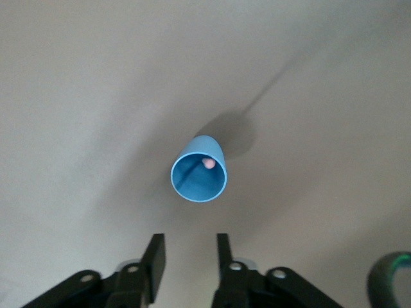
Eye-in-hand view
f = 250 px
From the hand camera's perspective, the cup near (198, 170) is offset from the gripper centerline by 0.7 cm up.
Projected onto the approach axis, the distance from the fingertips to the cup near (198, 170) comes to 24.3 cm.
